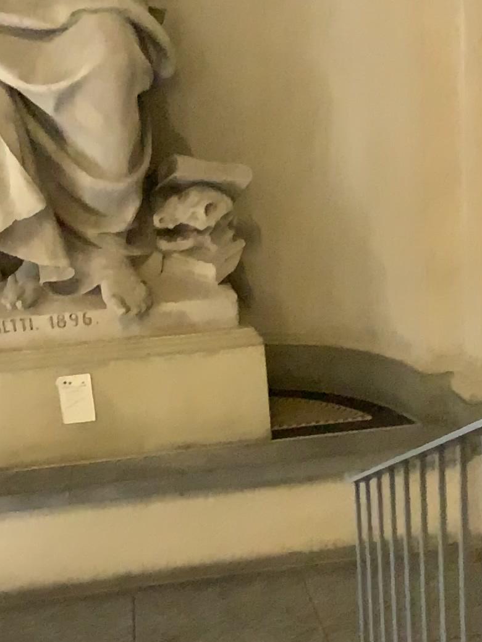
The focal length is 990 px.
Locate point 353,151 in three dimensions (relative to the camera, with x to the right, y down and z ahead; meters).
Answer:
(0.50, -0.76, 4.48)

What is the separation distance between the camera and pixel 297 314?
5.00 m

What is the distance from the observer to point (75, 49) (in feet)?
12.2

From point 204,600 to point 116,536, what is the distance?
45 cm

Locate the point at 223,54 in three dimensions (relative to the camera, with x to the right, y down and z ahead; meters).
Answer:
(-0.09, -1.32, 4.94)

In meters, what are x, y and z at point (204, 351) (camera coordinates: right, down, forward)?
(-0.15, 0.13, 4.13)

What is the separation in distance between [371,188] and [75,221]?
1.32 meters

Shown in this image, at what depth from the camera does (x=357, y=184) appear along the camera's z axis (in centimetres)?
450

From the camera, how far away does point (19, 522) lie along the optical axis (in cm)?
390

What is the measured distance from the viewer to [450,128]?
4.03 meters

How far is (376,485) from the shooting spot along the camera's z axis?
206 centimetres

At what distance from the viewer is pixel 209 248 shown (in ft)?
13.9

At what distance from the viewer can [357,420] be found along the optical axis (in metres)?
4.53

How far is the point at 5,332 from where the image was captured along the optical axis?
13.4 feet
